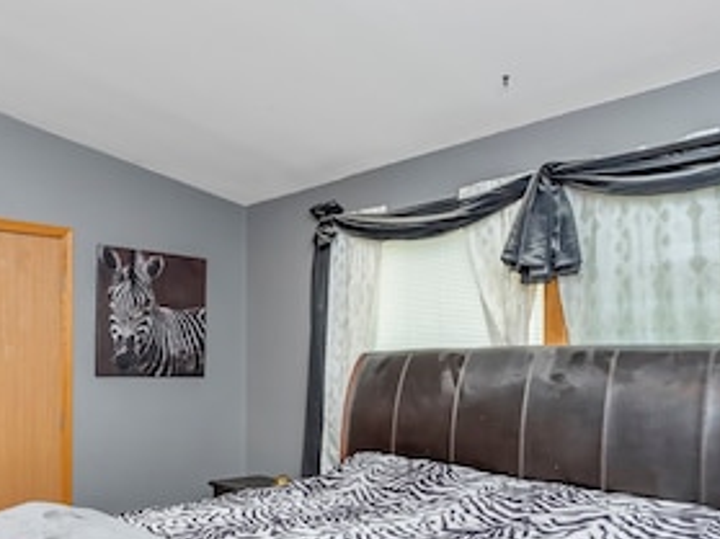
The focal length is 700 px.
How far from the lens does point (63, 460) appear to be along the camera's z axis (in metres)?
3.54

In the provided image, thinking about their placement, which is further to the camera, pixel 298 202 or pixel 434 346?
pixel 298 202

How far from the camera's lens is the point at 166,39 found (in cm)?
282

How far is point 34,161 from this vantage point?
11.9ft

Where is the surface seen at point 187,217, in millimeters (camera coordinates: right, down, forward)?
(-1100, -319, 4328)

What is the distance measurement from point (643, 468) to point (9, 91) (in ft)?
10.4

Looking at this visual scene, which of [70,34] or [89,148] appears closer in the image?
[70,34]

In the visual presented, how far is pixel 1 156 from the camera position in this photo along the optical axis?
11.5 ft

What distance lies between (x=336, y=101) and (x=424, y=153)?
2.24 feet

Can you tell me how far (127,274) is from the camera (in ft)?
12.9

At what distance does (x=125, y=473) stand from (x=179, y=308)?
1.05 m

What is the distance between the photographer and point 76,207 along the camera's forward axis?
376cm

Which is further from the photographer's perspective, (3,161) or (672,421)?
(3,161)

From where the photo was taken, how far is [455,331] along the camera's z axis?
3507 mm

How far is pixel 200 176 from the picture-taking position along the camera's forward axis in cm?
424

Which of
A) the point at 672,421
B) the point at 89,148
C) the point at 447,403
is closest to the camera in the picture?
the point at 672,421

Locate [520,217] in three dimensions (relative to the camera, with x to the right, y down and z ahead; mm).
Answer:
(640, -198, 3179)

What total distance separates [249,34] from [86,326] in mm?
1890

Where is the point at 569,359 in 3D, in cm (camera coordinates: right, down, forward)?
(77, 36, 284)

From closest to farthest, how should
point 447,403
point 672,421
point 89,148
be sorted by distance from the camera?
point 672,421 < point 447,403 < point 89,148

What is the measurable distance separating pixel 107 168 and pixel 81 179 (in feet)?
0.60

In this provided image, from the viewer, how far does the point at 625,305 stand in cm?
295

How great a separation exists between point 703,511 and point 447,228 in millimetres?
1671
